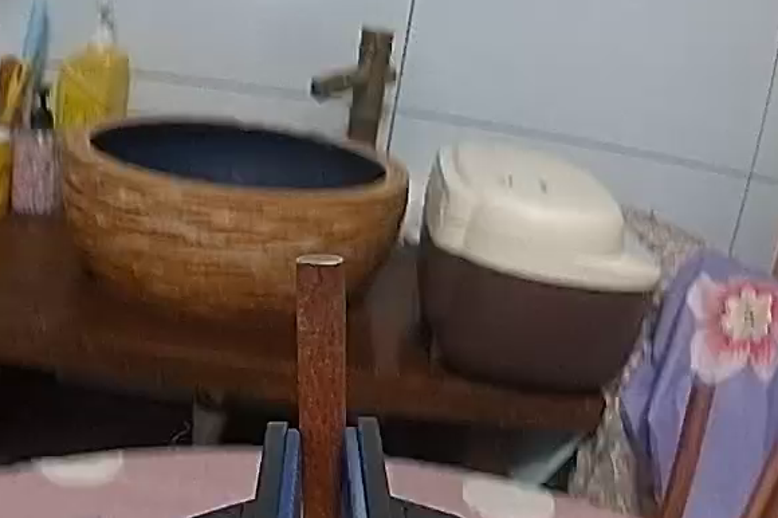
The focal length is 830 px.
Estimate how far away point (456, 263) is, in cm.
74.1
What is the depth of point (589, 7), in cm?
112.1
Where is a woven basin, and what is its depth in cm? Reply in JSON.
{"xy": [189, 215], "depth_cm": 74.5}
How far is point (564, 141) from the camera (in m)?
1.18
